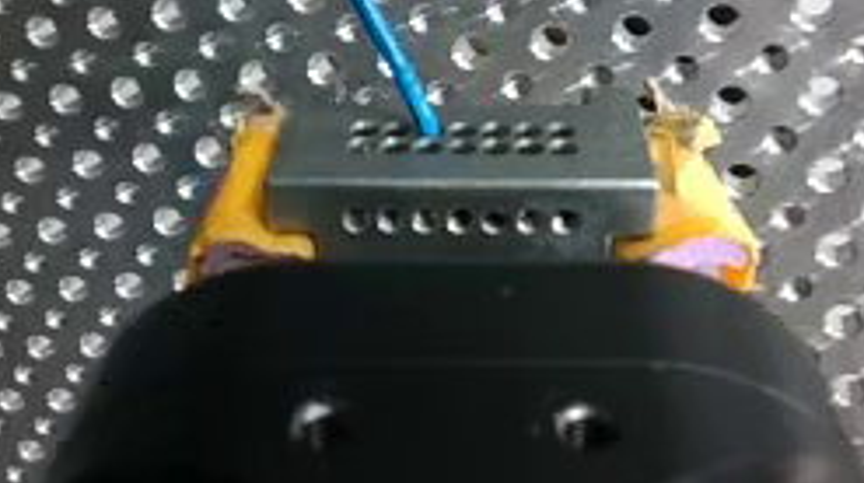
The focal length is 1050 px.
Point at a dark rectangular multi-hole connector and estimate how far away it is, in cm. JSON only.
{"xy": [529, 187], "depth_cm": 11.3}
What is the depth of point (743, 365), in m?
0.079
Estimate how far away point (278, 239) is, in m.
0.119
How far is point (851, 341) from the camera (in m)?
0.260
